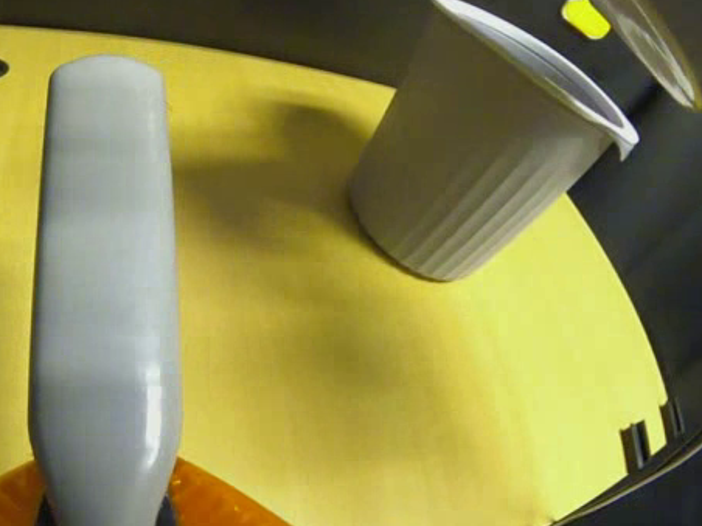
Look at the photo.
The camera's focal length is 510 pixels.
Distance of the spot at (x=76, y=393) relative to the spot at (x=488, y=3) in m?
About 0.819 m
How big is the depth gap between the spot at (x=298, y=283) and the spot at (x=76, y=393) in m?
About 0.355 m
Tell me how far into the scene the spot at (x=264, y=19) sits, measured from the camera. [m]
About 0.631 m
Depth of the spot at (x=333, y=221) from the viewer in m?
About 0.524 m
camera to the spot at (x=347, y=472) distance pls
[m]
About 0.348 m
0.3 m — is the spot at (x=298, y=154) closer than that to the camera?
No
Determine whether the spot at (x=488, y=3) is positioned at a distance of less than 0.4 m from the camera.
No
